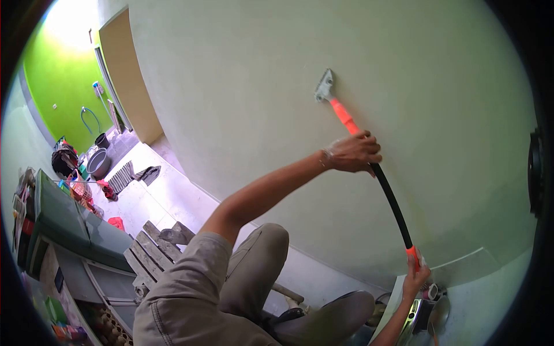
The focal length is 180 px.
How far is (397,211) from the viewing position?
0.366 m

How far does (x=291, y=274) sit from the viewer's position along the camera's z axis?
1496 mm

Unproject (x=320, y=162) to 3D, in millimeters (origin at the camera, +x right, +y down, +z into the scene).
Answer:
(113, -24, 393)

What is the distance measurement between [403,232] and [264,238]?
382 millimetres

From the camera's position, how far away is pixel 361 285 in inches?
57.34

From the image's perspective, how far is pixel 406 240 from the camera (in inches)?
13.83

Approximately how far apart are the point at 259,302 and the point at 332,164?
0.436m

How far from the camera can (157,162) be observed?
86.74 inches

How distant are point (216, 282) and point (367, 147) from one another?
15.91 inches

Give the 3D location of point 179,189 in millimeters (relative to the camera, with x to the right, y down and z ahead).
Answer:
(-1108, 202, 1956)

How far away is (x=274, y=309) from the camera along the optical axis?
137.3 cm

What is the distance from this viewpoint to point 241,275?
1.316 ft

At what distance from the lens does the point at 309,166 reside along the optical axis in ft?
1.272

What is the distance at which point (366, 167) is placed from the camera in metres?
0.392

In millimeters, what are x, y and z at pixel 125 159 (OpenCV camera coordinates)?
(-2394, -221, 2198)

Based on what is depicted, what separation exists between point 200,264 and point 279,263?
0.949 ft

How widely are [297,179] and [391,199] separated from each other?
256 mm

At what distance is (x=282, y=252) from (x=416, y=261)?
395 millimetres
